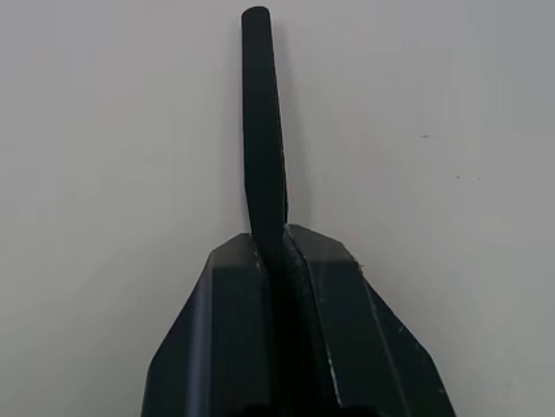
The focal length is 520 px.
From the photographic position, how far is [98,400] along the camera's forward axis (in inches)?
3.11

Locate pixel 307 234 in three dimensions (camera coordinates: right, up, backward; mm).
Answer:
(5, -4, -91)

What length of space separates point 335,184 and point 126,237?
0.043 meters

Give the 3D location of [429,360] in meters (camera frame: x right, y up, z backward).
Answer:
(0.019, -0.019, -0.067)

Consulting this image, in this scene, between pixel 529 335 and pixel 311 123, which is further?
pixel 311 123

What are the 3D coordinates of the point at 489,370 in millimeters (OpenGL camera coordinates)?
(34, -26, -88)

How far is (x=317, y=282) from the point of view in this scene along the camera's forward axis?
72 mm

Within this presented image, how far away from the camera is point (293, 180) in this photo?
10.9cm

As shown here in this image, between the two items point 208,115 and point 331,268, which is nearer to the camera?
point 331,268

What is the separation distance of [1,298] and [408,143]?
0.290 feet

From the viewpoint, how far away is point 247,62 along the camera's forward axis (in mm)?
125

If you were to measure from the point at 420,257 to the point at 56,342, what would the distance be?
67 mm

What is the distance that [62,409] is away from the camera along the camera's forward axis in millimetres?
78

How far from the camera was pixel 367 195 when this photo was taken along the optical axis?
10.8 centimetres

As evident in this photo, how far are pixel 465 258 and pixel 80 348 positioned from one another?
0.071 m

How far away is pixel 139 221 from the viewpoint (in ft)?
0.329

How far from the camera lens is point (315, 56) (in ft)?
0.443

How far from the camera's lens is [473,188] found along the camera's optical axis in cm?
11.2

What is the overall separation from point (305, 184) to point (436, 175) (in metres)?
0.028

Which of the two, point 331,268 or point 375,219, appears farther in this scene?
point 375,219

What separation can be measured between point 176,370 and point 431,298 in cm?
5.1
